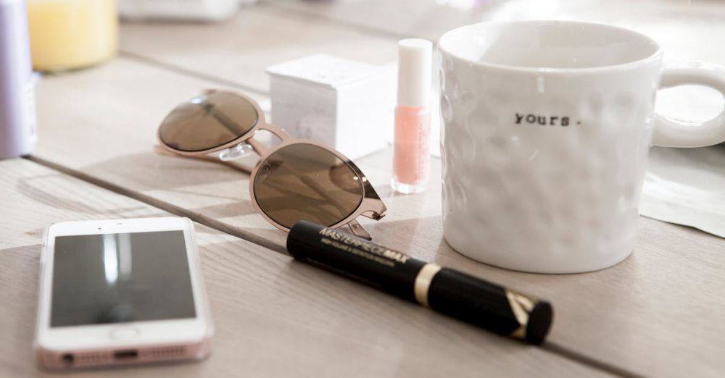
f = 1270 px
**Question:** Looking at this photo, what's the depth of the white cardboard box at pixel (333, 102)? Roughly is fine. Tell me briefly.
**Answer:** Looks like 64 centimeters.

**Question:** What's the distance to the round sunglasses at pixel (278, 166) from the camera position? Roughly is fine. Tell me briefly.
**Answer:** It's roughly 60 centimeters from the lens.

**Question:** Tell me the distance between the camera and the white smartphone at pixel (121, 294). Roughly is fine. Tell me briefly.
**Answer:** Roughly 51 centimeters from the viewpoint.

**Question:** Report the depth value at the black mascara tube at pixel (422, 282). Roughly is fine. Use a full sentence.
**Answer:** The black mascara tube at pixel (422, 282) sits about 51 centimeters away.

**Question:** How far off is the black mascara tube at pixel (422, 282) from the spot at (402, 240)? Roughly is fine. Tell me briefly.
**Answer:** Straight line: 6 centimeters.

